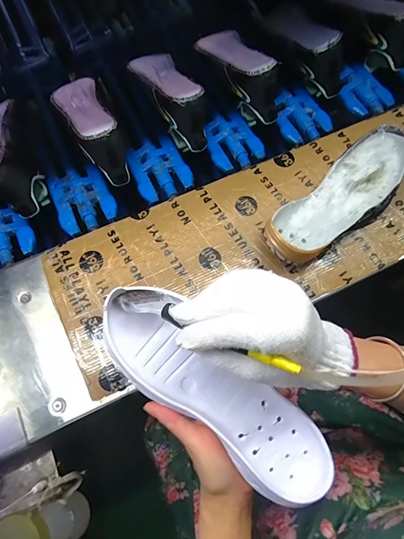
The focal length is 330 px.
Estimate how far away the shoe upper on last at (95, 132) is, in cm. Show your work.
Opposite edges: (67, 83), (129, 183)
Real size ~ 19.2 cm
Size in the image = sqrt((129 - 67)**2 + (183 - 83)**2) = 118 px
Distance from the camera = focal length * real size / size in the image = 330 * 19.2 / 118 = 53.7 cm
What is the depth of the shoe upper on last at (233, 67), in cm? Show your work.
Opposite edges: (213, 33), (275, 121)
Real size ~ 18.6 cm
Size in the image = sqrt((275 - 213)**2 + (121 - 33)**2) = 108 px
Distance from the camera = focal length * real size / size in the image = 330 * 18.6 / 108 = 56.8 cm
